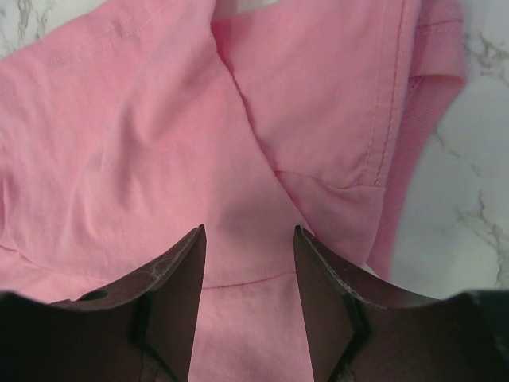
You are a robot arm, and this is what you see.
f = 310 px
Input: Forward distance along the gripper's axis, fingertips to the pink cloth at pixel (x=153, y=125)?
Output: ~5.5 cm
Input: Is the pink cloth at pixel (x=153, y=125) leftward or rightward of the gripper?
Output: Left
